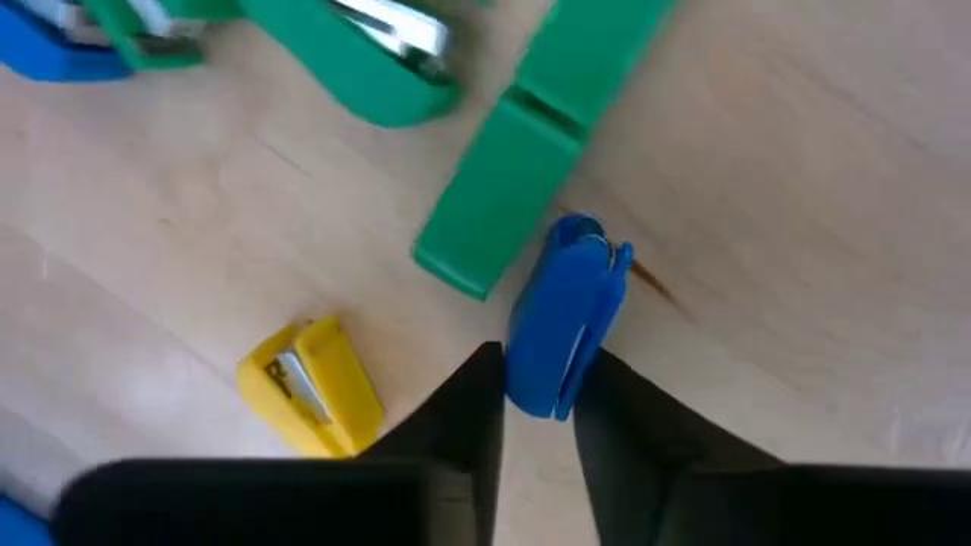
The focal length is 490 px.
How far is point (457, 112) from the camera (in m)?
0.096
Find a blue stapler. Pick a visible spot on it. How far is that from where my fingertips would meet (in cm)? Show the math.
Where the fingertips would meet: pixel (535, 364), depth: about 11.0 cm
Blue stapler: pixel (41, 55), depth: about 9.8 cm
Ahead = object depth - fingertip depth = 9.8 - 11.0 = -1.2 cm
Right of the fingertips: about -10.1 cm
Down from the fingertips: about -6.4 cm
Total distance = sqrt(ahead^2 + right^2 + down^2) = sqrt((-1.2)^2 + (-10.1)^2 + (-6.4)^2) = 12.0 cm
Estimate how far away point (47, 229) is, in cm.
14.0
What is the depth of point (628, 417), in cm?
7.0
